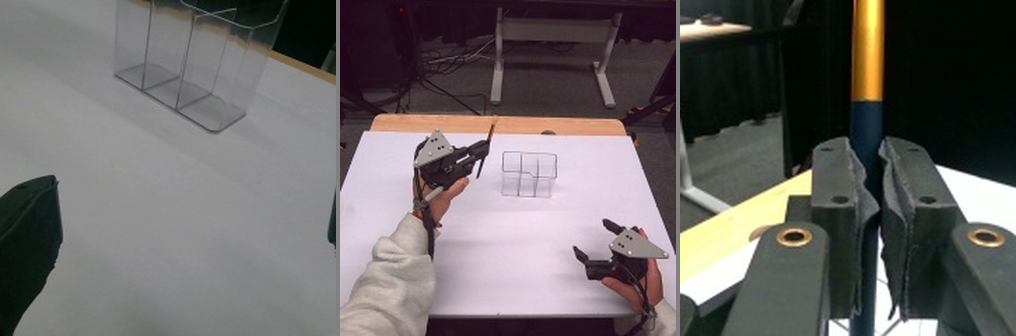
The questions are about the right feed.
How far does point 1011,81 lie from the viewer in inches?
32.67

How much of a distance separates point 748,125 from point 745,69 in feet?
1.222

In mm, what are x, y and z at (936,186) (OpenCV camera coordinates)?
(19, 4, 89)

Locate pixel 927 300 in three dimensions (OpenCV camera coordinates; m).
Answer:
(0.017, 0.028, 0.087)

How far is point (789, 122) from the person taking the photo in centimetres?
148.4

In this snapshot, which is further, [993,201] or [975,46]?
[975,46]

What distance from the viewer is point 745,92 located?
251.6cm

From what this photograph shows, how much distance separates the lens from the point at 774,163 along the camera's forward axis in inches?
84.60

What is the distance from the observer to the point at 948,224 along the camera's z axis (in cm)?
8.2

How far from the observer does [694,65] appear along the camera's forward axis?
2206 mm

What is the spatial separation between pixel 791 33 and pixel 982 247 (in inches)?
52.36

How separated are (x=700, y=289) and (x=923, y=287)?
0.321 m

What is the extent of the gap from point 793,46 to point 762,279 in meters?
1.381

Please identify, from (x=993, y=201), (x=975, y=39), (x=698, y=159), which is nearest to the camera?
(x=993, y=201)

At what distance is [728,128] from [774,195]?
2144mm

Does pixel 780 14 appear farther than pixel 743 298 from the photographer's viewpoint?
Yes

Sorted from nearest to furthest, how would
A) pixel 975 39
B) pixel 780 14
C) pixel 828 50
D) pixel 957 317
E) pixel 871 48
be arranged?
pixel 957 317, pixel 871 48, pixel 975 39, pixel 828 50, pixel 780 14

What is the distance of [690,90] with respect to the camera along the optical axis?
7.299ft

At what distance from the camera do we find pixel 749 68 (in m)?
2.484

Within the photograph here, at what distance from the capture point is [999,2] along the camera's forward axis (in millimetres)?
808

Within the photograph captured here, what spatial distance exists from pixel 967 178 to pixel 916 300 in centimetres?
49.6

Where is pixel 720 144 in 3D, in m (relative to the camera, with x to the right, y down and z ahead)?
(-0.731, -0.136, 2.380)

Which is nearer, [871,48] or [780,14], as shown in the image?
[871,48]
